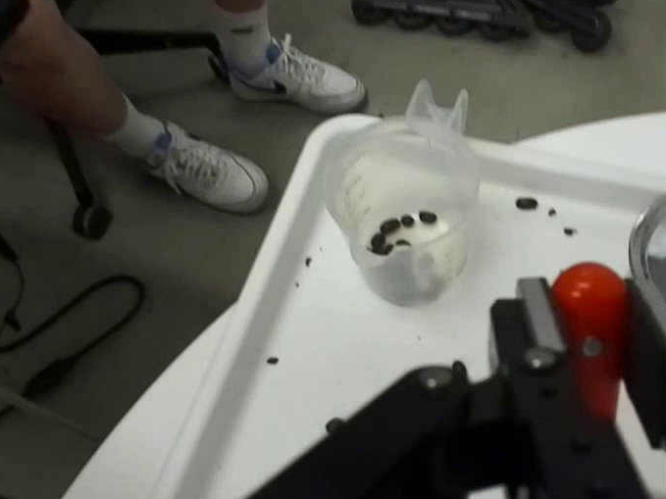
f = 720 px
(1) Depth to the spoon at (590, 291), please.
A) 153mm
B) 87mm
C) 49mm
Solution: A
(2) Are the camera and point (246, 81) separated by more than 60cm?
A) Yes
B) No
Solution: A
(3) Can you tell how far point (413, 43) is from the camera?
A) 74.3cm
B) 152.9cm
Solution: B
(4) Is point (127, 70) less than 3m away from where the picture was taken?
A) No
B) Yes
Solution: B
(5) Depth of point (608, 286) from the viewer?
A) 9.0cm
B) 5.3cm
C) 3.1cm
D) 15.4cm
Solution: D
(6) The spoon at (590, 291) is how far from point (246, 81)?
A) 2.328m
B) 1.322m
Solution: B
